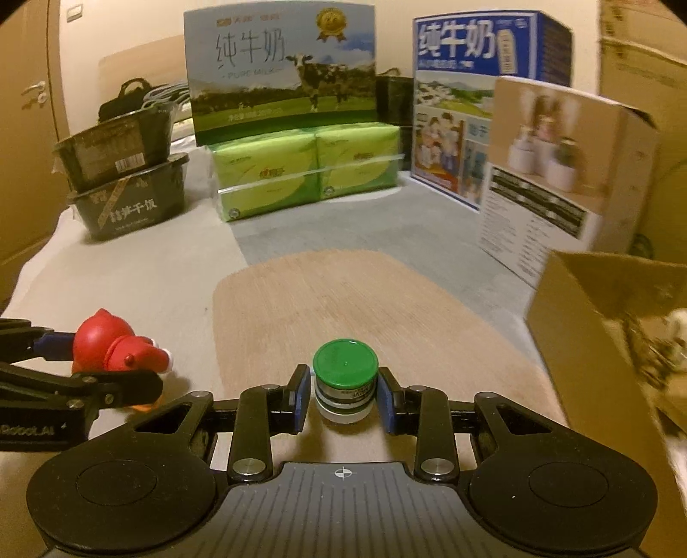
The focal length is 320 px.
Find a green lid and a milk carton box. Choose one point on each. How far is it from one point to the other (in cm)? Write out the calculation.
Green lid: at (345, 378), depth ~ 12.2 cm
Milk carton box: at (283, 72), depth ~ 35.1 cm
Gap in the image plane ~ 34.3 cm
Depth gap = 35.1 - 12.2 = 22.9 cm
Straight-line distance = sqrt(gap in the image plane**2 + depth gap**2) = sqrt(34.3**2 + 22.9**2) = 41.2 cm
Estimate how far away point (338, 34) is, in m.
0.342
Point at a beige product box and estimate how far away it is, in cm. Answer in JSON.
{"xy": [554, 171], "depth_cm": 20.3}
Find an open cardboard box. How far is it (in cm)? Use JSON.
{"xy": [601, 343], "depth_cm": 12.6}
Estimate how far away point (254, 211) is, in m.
0.386
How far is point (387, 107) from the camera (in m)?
0.471
